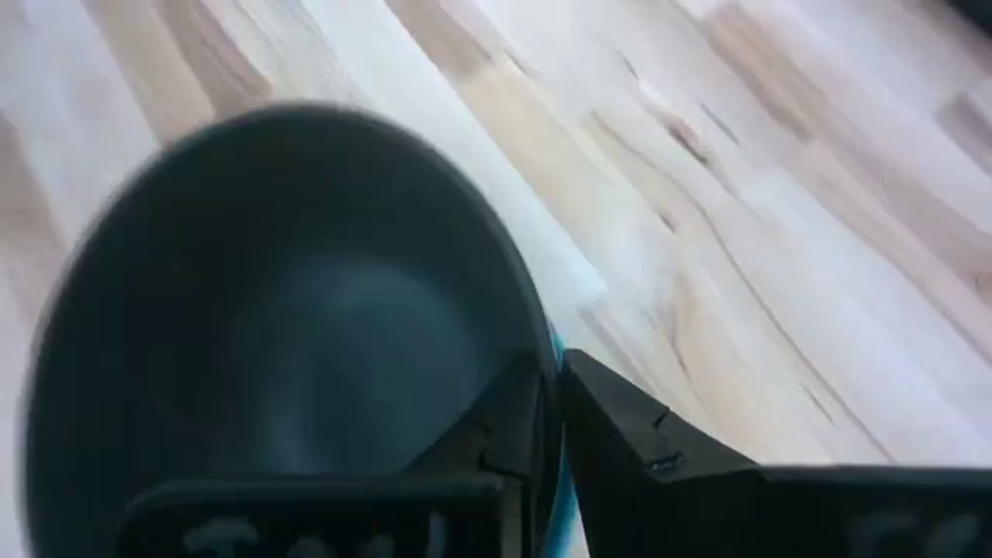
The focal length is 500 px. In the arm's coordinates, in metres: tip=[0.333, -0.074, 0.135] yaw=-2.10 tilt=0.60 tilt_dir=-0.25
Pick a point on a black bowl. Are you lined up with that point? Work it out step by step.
Black bowl: at (295, 315)
Where the gripper would land if lowered straight down: (572, 381)
Offset right in the image ~ -0.084 m
Offset up in the image ~ 0.018 m
Image right, in the arm's axes = (cos(yaw), sin(yaw)) = (cos(-2.10), sin(-2.10)) = (-0.505, -0.863)
Image up, in the arm's axes = (-sin(yaw), cos(yaw)) = (0.863, -0.505)
Move = offset right * image right + offset up * image up = -0.084 * (-0.505, -0.863) + 0.018 * (0.863, -0.505) = (0.058, 0.063) m
New position = tip + move = (0.333, -0.074) + (0.058, 0.063) = (0.391, -0.011) m
Distance to move = sqrt(0.058**2 + 0.063**2) = 0.086 m
Lined up (within 0.02 m)? 0.086 >= 0.02, so no
